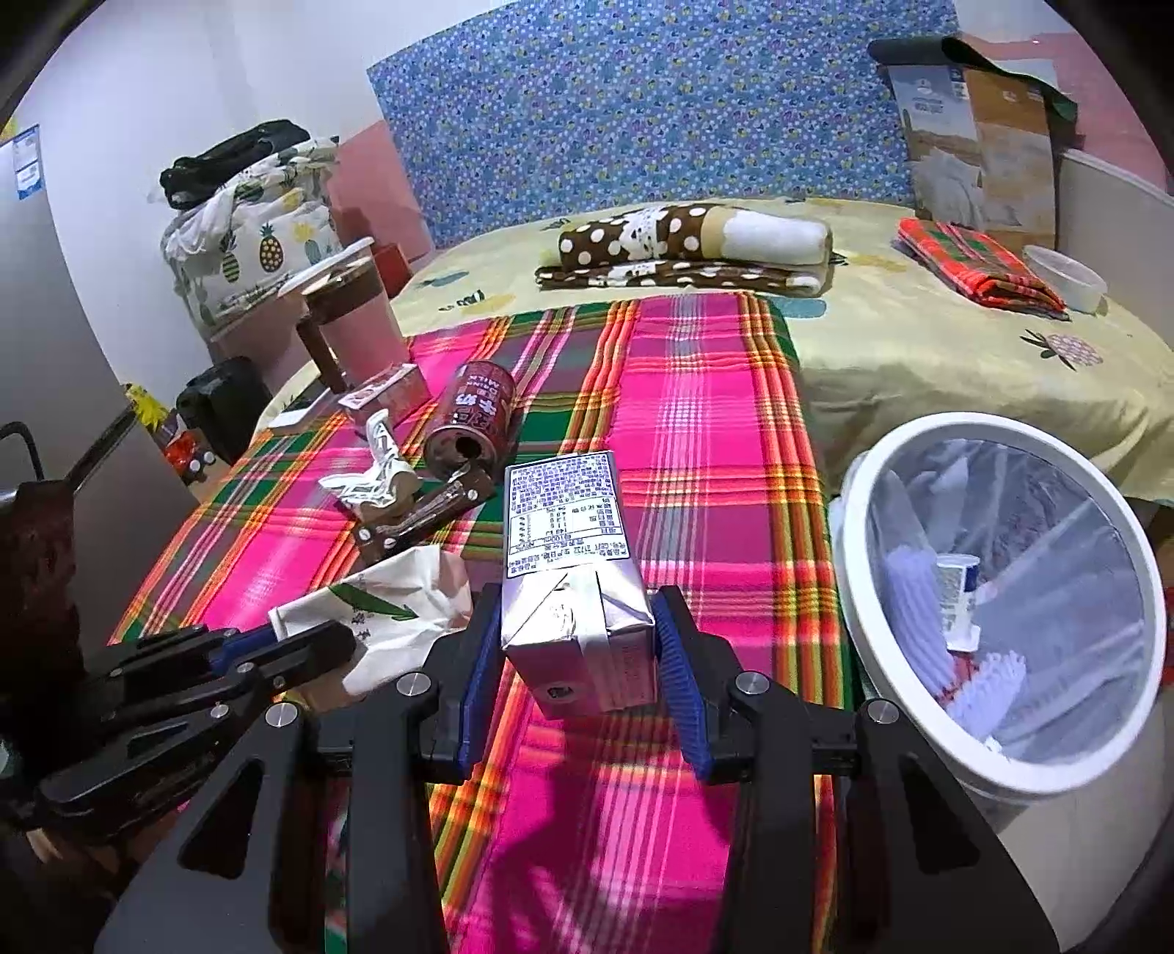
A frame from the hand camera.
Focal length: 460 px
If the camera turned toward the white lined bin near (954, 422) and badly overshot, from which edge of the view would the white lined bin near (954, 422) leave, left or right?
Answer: left
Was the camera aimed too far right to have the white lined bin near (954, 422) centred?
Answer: no
